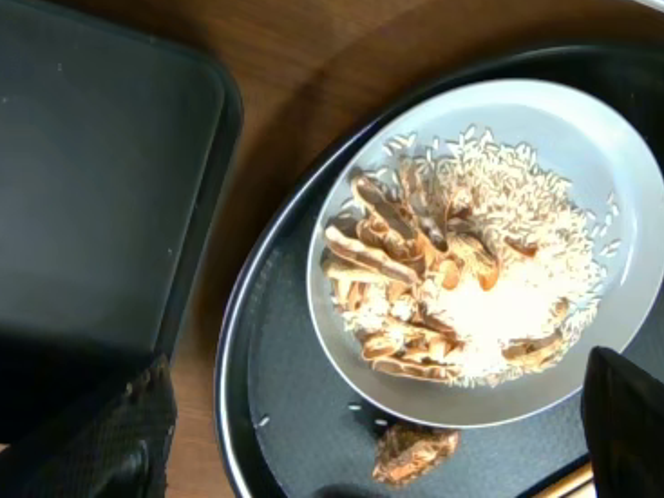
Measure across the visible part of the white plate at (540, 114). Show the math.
Actual size ≈ 18.7 cm
Opposite edges: (348, 380), (628, 123)
Size in pixels = √((628 − 348)² + (380 − 123)²) = 380 px
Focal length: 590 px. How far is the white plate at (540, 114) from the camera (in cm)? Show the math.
Depth = focal length × actual size ÷ size in pixels = 590 × 18.7 ÷ 380 = 29.0 cm
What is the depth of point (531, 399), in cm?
32.0
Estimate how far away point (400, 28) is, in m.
0.269
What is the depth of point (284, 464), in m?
0.323
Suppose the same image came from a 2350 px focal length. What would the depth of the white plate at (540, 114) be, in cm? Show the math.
Depth = focal length × actual size ÷ size in pixels = 2350 × 18.7 ÷ 380 = 115.6 cm
